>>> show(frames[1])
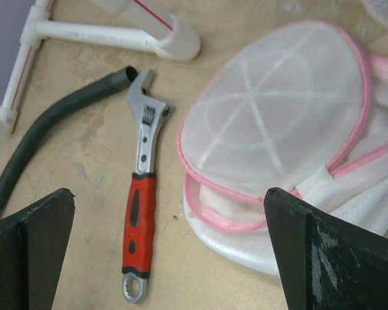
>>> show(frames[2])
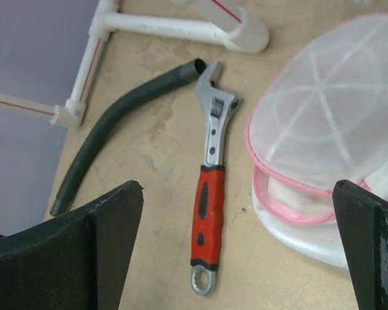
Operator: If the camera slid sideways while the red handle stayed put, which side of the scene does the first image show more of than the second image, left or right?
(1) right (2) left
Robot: (1)
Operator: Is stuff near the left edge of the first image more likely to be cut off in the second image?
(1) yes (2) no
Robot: (2)
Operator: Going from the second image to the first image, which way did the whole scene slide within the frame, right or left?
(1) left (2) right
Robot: (1)
